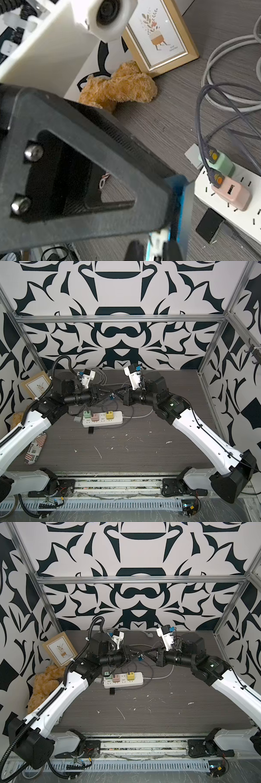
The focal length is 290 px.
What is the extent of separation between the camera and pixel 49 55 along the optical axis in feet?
0.523

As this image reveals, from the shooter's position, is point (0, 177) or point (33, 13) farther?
point (33, 13)

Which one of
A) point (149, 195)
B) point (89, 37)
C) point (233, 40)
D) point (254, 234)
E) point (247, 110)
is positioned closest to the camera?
point (149, 195)

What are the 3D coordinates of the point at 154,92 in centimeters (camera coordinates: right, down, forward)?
(5.7, -8.3, 63.7)

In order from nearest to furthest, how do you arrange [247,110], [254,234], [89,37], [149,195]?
1. [149,195]
2. [89,37]
3. [254,234]
4. [247,110]

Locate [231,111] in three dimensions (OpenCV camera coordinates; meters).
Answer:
(0.188, -0.034, 0.513)

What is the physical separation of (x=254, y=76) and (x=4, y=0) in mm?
463

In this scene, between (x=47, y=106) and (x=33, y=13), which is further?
(x=33, y=13)

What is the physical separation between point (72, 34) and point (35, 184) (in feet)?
0.247

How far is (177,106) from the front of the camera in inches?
23.73

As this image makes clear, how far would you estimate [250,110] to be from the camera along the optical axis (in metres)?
0.480

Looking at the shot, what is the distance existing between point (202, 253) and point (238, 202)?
112mm

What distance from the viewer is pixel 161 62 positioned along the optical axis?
642 mm

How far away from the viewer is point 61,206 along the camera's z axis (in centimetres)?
15.2

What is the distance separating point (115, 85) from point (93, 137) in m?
0.526

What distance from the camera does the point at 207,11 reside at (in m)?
0.670

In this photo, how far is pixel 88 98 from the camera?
2.139ft

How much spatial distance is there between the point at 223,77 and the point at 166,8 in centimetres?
18.0

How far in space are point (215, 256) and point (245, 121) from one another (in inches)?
8.16

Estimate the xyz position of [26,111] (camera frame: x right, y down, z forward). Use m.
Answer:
(-0.044, -0.009, 0.129)

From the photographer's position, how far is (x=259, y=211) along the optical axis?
1.280 ft

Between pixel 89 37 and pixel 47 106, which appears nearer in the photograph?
pixel 47 106

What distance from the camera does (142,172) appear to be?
12.1cm
